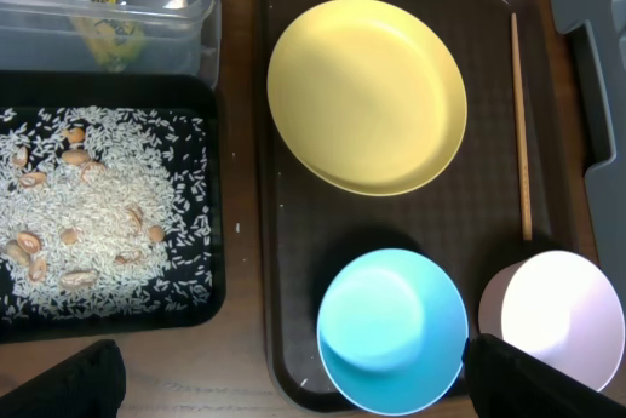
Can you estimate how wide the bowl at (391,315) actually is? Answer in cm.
11.5 centimetres
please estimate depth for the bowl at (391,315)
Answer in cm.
32.7 centimetres
